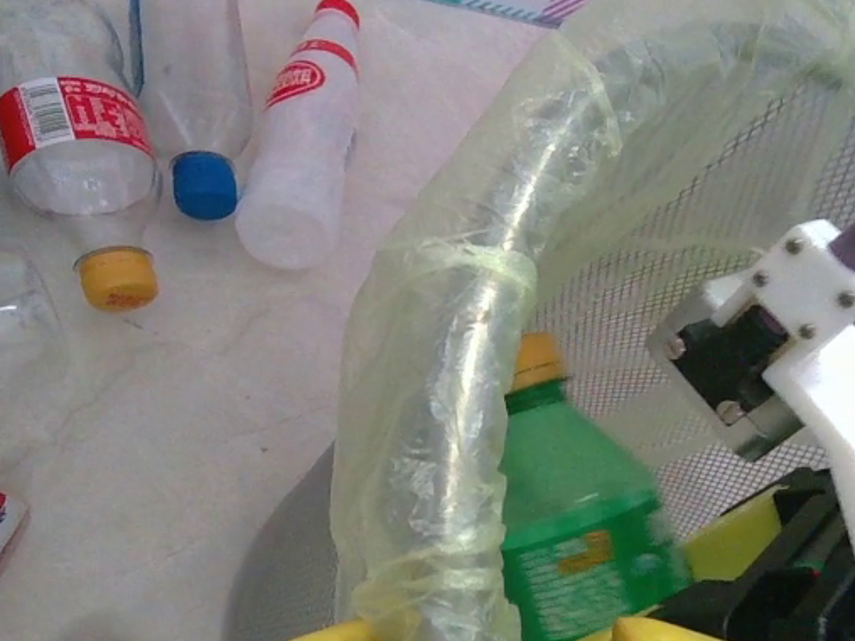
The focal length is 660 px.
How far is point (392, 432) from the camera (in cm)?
7.9
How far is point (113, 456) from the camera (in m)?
0.305
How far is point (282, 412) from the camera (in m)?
0.353
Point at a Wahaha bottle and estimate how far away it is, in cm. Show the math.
Position in the image: (289, 216)
Endpoints: (263, 126), (352, 139)
Apparent size = √((352 − 263)² + (139 − 126)²) = 90 px
Actual size ≈ 4.8 cm
Distance from the camera = focal length × actual size / apparent size = 660 × 4.8 / 90 = 35.2 cm
